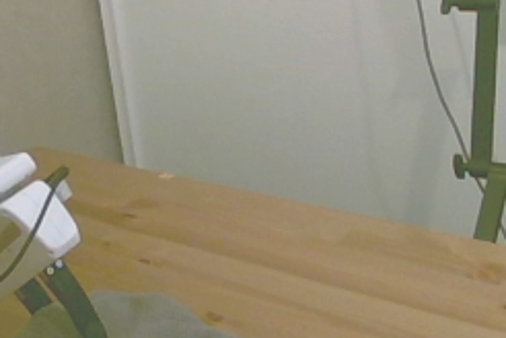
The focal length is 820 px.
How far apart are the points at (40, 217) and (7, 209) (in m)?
0.031
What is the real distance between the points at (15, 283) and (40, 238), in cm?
11.7
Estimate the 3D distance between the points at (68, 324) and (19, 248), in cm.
11.8
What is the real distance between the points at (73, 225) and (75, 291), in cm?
7.5
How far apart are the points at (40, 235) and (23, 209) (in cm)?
2.9
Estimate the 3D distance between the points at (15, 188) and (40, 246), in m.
0.060
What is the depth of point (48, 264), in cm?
78.0
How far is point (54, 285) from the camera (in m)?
0.786
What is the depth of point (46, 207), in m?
0.758
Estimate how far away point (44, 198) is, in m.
0.762
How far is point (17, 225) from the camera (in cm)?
77.4
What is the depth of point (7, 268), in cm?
82.7
